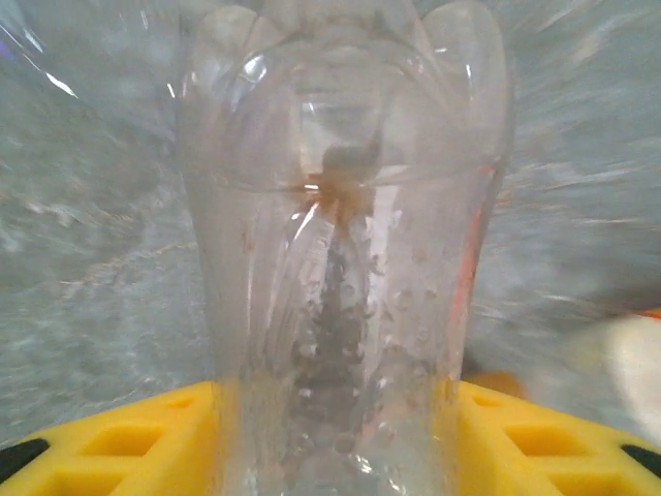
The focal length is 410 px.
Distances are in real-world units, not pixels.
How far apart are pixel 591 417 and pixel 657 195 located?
105mm

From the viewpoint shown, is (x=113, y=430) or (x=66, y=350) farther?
(x=66, y=350)

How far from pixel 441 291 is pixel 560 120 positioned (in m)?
0.096

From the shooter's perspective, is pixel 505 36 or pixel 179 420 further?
pixel 505 36

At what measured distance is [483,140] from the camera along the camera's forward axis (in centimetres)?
18.6

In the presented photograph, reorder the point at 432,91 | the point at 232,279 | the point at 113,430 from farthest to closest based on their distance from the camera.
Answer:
the point at 432,91
the point at 232,279
the point at 113,430

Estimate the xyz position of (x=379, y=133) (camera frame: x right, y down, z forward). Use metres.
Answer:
(0.025, -0.053, 0.188)

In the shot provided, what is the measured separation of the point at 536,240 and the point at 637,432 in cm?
9.4

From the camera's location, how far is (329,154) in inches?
7.31

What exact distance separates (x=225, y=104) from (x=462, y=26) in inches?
4.54

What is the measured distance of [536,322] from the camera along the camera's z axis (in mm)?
179

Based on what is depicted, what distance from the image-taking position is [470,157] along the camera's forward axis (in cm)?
18.7

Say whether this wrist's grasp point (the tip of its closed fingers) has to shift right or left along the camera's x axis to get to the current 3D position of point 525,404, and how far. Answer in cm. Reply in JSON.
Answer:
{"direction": "right", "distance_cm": 3.8}

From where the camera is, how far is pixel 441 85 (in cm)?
19.2

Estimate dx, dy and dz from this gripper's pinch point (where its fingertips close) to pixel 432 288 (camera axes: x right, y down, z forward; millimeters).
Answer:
(46, -17, 85)

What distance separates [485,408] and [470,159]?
0.451 ft

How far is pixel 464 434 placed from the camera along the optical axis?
0.072 m

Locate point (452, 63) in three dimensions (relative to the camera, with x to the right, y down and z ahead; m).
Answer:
(0.060, -0.088, 0.191)

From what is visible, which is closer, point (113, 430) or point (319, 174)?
point (113, 430)

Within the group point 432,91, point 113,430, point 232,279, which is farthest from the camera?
point 432,91

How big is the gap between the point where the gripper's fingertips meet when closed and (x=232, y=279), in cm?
8.7

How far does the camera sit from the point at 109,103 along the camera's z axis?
0.180m

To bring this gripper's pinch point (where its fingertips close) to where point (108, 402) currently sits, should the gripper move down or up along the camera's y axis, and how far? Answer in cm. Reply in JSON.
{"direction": "down", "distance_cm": 3.1}

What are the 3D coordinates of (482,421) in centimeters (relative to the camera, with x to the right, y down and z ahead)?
(2.7, 3.0, 7.0)

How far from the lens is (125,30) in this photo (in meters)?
0.182

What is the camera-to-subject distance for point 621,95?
0.609ft

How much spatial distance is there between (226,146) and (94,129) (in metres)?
0.059
